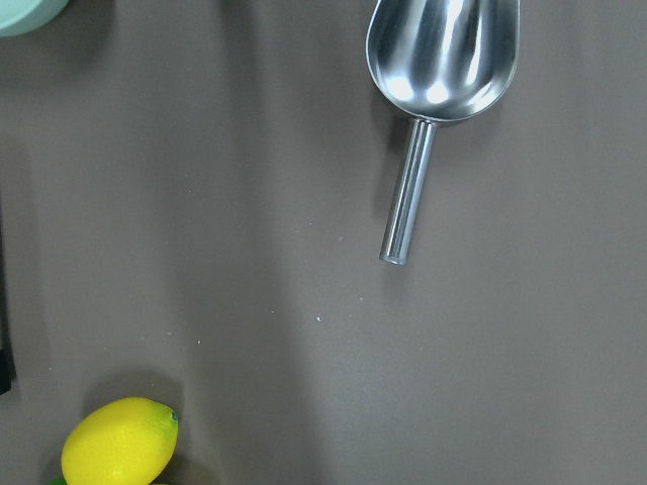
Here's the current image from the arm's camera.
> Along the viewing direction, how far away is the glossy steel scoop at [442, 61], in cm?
around 32.7 cm
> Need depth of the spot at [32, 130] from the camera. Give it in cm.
around 36.4 cm
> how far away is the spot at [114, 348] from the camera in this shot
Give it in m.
around 0.381 m
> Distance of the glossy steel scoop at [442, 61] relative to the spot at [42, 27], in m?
around 0.301 m
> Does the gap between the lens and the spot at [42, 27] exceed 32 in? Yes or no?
no
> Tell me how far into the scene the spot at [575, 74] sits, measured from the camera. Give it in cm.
around 34.5 cm
